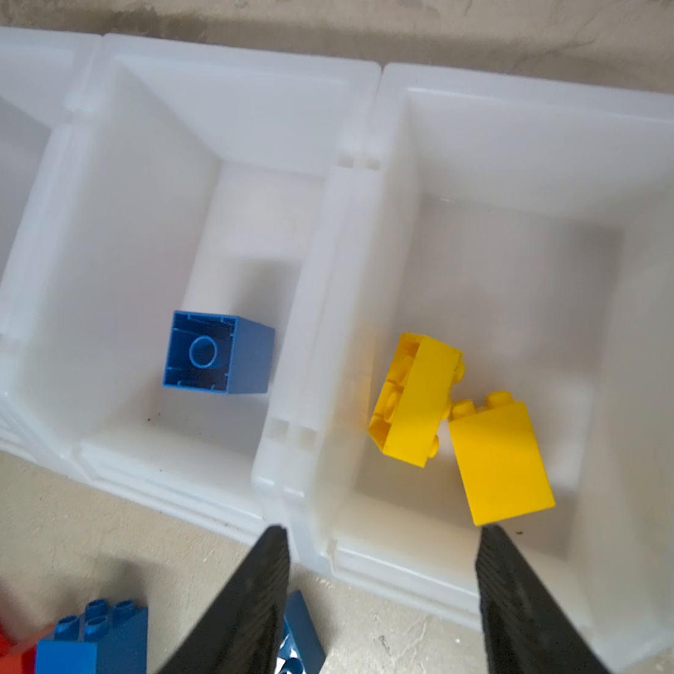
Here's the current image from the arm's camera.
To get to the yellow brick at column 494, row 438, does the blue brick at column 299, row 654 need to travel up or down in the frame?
up

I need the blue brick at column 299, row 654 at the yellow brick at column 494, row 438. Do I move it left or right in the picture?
right

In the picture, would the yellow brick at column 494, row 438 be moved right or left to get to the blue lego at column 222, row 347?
left

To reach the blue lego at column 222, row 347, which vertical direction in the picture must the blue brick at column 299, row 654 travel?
up

